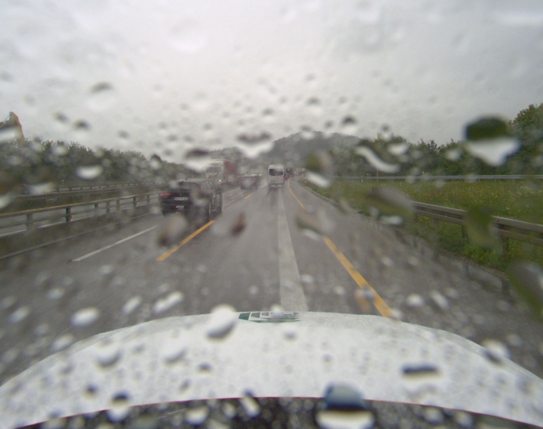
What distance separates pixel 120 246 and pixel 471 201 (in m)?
13.9

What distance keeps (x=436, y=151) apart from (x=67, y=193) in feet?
152

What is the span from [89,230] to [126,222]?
198 centimetres

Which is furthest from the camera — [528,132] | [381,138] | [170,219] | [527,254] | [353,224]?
[381,138]

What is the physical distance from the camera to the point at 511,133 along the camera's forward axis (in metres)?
38.1

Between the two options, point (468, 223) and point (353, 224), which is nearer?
point (468, 223)

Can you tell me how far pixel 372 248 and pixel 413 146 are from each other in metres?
53.5

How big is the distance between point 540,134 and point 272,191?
26.2 metres

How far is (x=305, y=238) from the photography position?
29.5 feet

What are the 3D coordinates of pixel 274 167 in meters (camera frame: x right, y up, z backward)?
(0.28, 5.29, -41.58)

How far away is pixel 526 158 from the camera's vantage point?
35720mm

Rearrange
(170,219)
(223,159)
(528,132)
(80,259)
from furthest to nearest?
1. (223,159)
2. (528,132)
3. (170,219)
4. (80,259)

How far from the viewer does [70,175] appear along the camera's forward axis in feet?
218

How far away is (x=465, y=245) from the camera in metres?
7.49

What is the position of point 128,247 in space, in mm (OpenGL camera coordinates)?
(-3179, -689, -8349)

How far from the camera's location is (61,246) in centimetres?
879

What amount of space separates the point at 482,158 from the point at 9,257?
1788 inches

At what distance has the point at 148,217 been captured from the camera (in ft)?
42.3

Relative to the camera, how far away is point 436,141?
51043 millimetres

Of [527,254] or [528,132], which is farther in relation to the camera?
[528,132]

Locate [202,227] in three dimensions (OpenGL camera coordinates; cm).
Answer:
(-205, -34, -1115)

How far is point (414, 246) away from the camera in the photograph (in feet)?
26.0

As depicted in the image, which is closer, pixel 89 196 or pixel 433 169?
pixel 89 196
